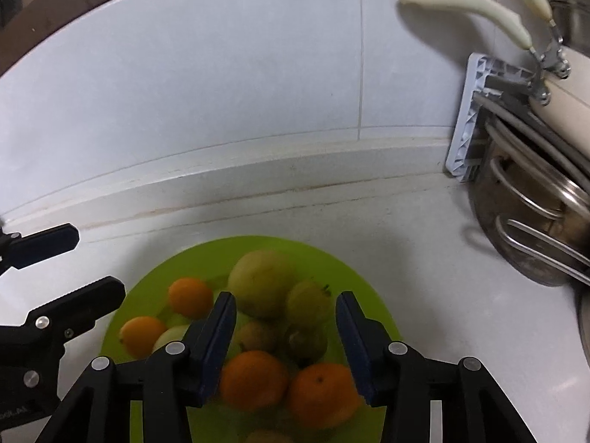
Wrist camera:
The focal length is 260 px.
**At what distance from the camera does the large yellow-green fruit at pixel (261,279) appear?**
~6.3 in

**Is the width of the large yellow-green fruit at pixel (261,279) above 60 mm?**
No

